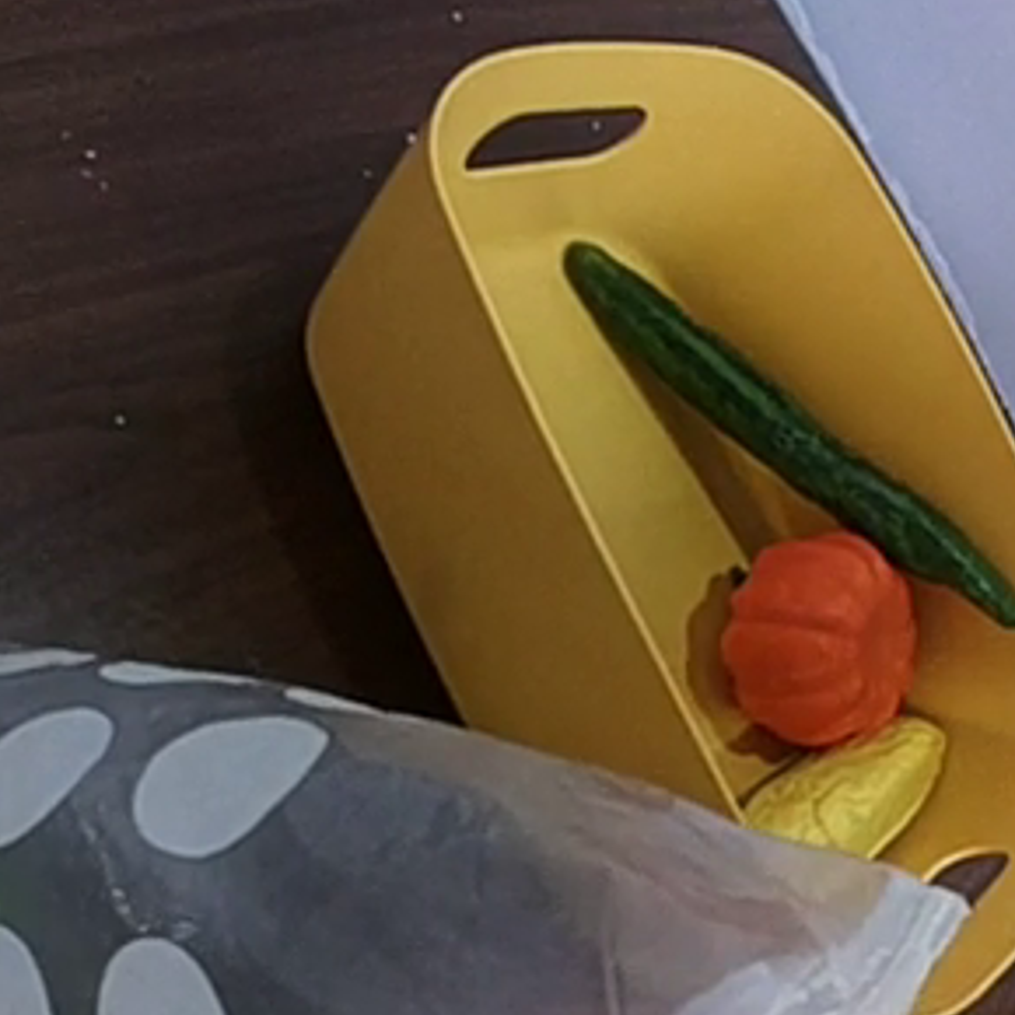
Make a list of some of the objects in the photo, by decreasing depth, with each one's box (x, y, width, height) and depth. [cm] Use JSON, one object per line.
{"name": "orange pumpkin", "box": [721, 532, 196, 217], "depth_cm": 41.8}
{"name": "yellow vegetable", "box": [742, 718, 203, 140], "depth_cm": 41.8}

